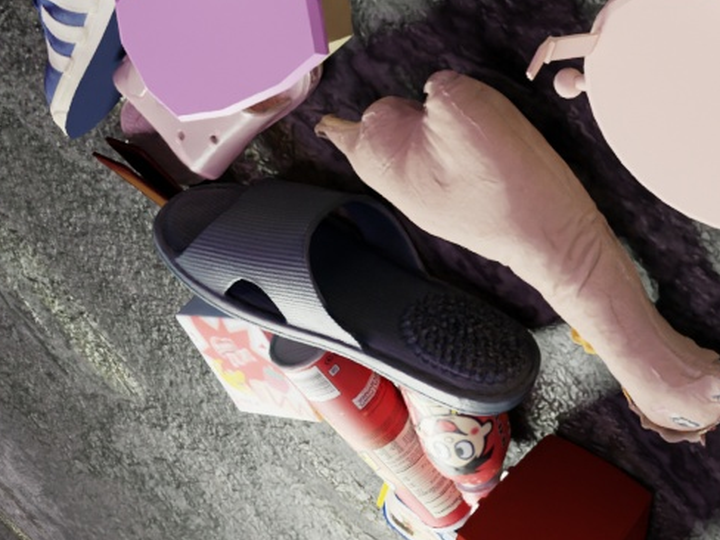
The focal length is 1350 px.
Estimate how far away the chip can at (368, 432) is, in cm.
93.0
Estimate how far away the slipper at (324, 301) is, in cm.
83.3
